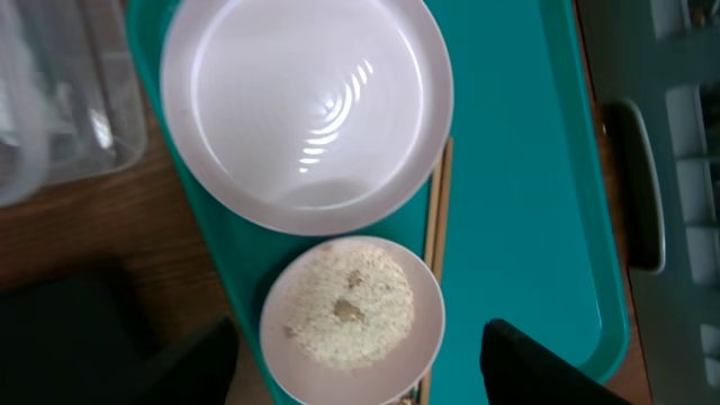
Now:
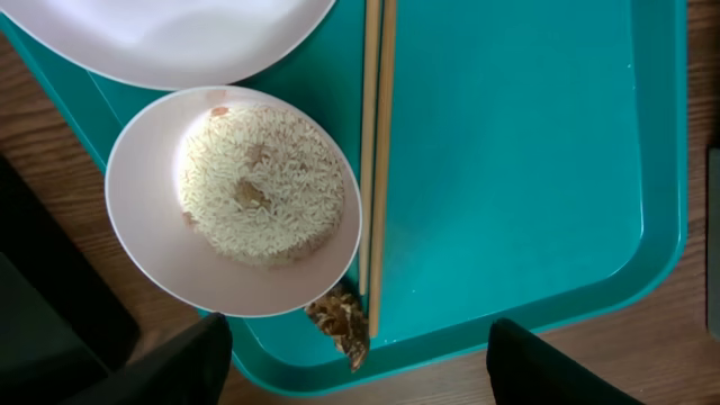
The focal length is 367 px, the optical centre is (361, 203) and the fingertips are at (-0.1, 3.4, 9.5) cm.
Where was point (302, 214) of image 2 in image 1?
[387, 323]
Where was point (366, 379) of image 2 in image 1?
out of view
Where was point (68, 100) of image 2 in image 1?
[216, 238]
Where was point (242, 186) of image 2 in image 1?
[340, 303]
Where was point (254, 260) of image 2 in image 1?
[341, 364]
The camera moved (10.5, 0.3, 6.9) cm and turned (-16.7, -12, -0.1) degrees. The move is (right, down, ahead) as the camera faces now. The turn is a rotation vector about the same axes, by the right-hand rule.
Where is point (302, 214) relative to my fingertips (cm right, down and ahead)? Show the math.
Match in image 1: (387, 323)
Lens distortion: small
Without the rotation = (387, 323) rotated by (16.7, 12, 0.1) degrees = (464, 214)
Parallax in x = 464 - 302 = 162 px
Pixels from centre = 464 - 361 = 103 px
Depth = (focal length * move right - pixels from centre * move ahead) / parallax = (367 * 10.5 - 103 * 6.9) / 162 = (3853.5 - 710.7) / 162 = 3142.8 / 162 = 19.4 cm
Right of the camera = (x - centre x) * depth / focal length = (302 - 361) * 19.4 / 367 = -3.1 cm
Down from the camera = (y - centre y) * depth / focal length = (214 - 203) * 19.4 / 367 = 0.6 cm
From the fingertips = (right, down, depth) - fingertips = (-3.1, 0.6, 19.4) - (-0.1, 3.4, 9.5) = (-3.0, -2.8, 9.9) cm
Is that point where the fingertips would close? no
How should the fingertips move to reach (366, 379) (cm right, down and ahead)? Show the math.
Match in image 1: out of view, so can't triangulate
Depth by eye: about 26.1 cm
Right of the camera = (x - centre x) * depth / focal length = (366 - 361) * 26.1 / 367 = 0.4 cm
Down from the camera = (y - centre y) * depth / focal length = (379 - 203) * 26.1 / 367 = 12.5 cm
From the fingertips = (right, down, depth) - fingertips = (0.4, 12.5, 26.1) - (-0.1, 3.4, 9.5) = (0.5, 9.1, 16.6) cm
Is that point where the fingertips would close? no
